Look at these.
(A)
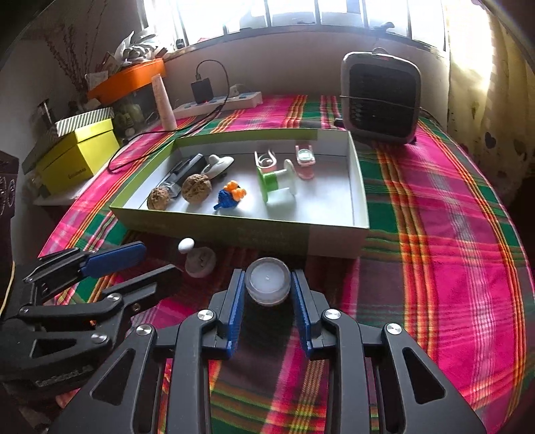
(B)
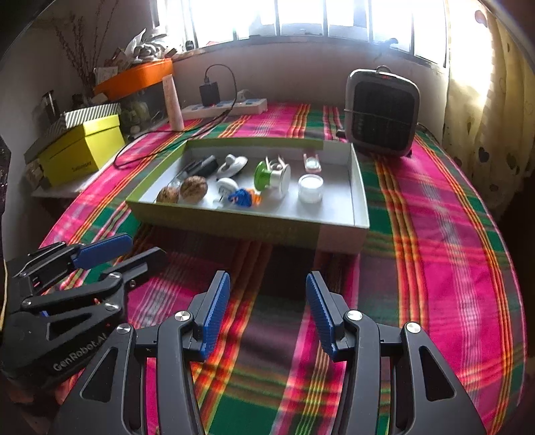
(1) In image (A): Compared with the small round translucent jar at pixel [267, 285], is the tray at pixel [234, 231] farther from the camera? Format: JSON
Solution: {"result": true}
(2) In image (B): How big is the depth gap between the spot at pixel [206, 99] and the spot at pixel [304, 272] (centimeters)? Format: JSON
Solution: {"result_cm": 31.0}
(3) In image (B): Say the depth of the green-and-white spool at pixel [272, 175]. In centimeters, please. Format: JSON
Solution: {"result_cm": 20.8}
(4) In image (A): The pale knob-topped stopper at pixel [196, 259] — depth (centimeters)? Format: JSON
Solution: {"result_cm": 14.0}
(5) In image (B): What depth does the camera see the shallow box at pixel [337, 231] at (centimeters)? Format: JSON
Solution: {"result_cm": 14.4}
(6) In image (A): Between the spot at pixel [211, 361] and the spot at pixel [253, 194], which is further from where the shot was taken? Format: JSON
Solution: {"result": "spot at pixel [253, 194]"}
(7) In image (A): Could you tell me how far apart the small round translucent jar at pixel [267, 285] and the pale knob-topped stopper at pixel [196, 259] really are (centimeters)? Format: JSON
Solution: {"result_cm": 5.8}
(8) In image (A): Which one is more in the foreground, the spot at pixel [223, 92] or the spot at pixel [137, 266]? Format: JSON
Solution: {"result": "spot at pixel [137, 266]"}
